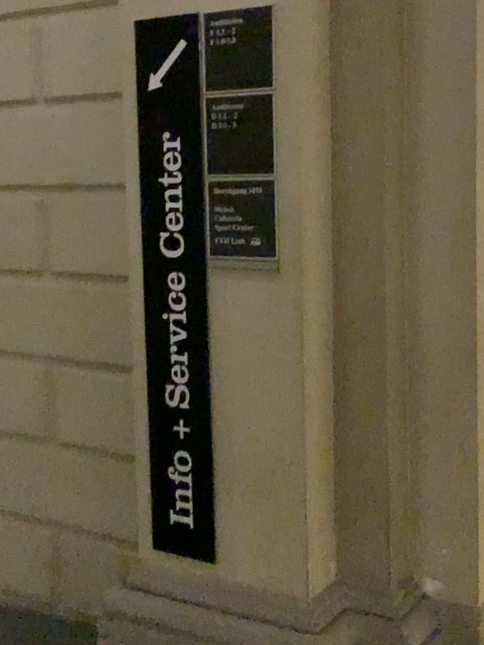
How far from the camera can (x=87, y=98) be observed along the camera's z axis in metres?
2.90

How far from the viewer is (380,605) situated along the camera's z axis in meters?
2.73

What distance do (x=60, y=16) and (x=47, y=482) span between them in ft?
4.95

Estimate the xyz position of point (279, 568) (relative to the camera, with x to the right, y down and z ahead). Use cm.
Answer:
(10, 65, 265)

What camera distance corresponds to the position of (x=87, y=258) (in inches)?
118

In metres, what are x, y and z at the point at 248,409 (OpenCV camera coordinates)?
(0.01, 0.22, 2.57)

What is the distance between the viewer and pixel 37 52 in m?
2.98

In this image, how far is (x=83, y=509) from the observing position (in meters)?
3.16

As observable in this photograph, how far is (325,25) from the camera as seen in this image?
97.5 inches

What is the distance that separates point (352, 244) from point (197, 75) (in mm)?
613

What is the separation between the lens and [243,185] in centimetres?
248

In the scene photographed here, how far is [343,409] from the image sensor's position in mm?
2685

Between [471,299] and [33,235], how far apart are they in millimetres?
1392

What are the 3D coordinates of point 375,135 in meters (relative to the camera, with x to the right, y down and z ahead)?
(0.36, -0.50, 2.57)

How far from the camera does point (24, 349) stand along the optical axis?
10.5 ft
